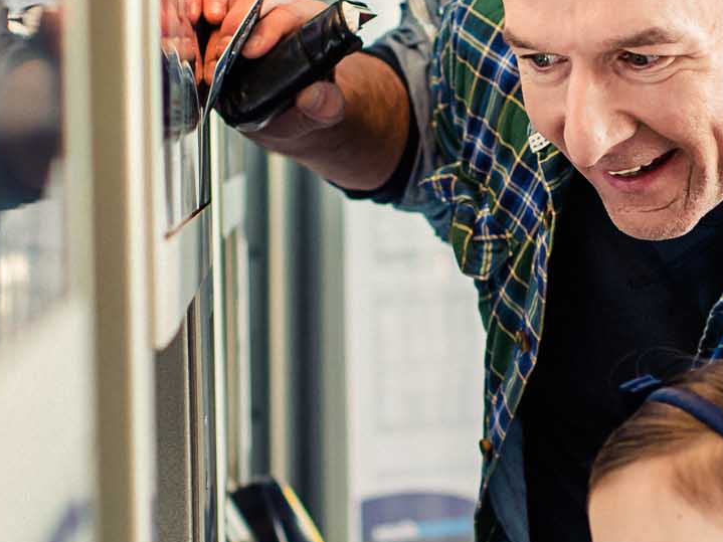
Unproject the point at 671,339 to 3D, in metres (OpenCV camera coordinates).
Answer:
(0.23, 0.05, 1.30)

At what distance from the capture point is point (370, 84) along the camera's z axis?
160 cm

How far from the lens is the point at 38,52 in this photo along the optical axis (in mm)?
591

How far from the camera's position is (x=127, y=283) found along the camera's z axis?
65 cm

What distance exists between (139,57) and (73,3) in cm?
5

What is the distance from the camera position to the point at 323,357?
3323 millimetres

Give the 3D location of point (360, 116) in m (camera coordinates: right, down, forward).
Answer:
(0.00, -0.14, 1.57)

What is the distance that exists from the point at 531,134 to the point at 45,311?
0.85 metres

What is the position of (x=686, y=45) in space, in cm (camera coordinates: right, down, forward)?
(21, -15, 115)

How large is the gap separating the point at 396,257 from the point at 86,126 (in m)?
2.71

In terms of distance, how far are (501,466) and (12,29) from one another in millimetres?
893

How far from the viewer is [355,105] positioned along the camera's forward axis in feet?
5.13

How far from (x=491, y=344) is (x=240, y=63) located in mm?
296

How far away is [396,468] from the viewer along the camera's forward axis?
3.35 metres

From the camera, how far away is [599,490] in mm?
1065

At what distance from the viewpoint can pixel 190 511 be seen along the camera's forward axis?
103 centimetres

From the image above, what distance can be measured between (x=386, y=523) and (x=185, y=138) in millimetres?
2386

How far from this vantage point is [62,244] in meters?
0.60
